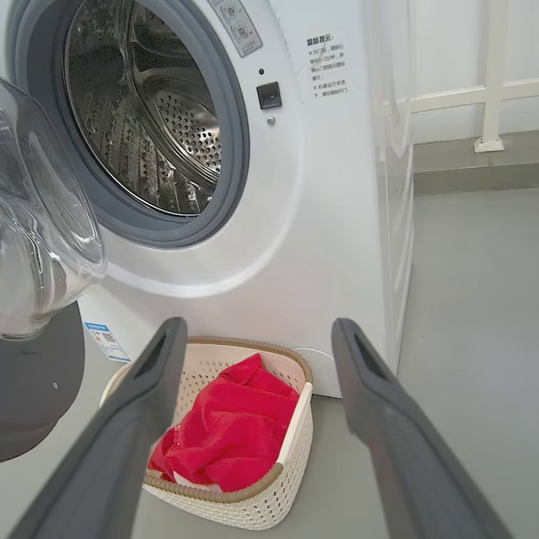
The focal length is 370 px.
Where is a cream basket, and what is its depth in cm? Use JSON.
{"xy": [252, 507], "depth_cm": 40.9}
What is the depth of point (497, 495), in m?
0.443
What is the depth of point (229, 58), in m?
0.353
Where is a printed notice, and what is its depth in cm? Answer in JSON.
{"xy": [326, 49], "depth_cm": 30.0}
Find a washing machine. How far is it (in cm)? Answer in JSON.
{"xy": [222, 102], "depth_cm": 37.9}
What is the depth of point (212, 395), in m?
0.545
